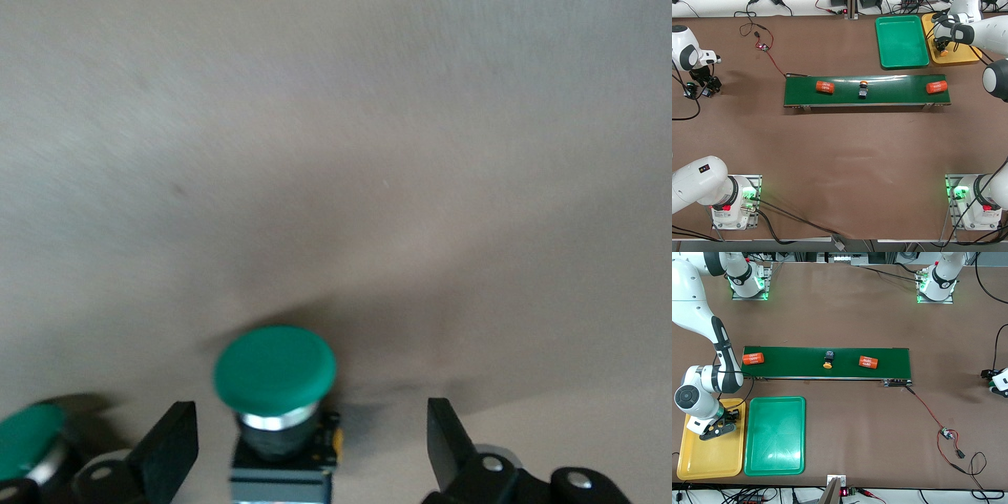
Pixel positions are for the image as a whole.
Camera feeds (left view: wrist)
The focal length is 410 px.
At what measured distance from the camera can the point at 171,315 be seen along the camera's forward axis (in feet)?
0.478

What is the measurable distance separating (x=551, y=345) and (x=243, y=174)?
120mm

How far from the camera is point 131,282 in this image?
5.56 inches

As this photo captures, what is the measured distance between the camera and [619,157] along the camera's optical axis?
120 mm

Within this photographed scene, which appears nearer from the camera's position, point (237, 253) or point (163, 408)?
point (237, 253)

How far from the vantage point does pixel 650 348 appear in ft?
0.467

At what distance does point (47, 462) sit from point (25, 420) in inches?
0.77

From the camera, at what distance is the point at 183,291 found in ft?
0.466

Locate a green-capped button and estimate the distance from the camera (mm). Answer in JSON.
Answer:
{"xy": [274, 367], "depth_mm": 130}

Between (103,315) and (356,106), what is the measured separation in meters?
0.115

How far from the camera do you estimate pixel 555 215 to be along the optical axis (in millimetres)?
127

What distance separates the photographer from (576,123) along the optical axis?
11.7 cm

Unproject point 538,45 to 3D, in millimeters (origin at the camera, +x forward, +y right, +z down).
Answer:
(110, 54, -57)

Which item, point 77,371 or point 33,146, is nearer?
point 33,146

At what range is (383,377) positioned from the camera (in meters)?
0.152

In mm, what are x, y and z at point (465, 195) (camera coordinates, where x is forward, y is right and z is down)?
(126, 39, -19)

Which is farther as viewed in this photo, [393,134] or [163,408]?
[163,408]

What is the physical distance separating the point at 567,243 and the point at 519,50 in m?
0.061
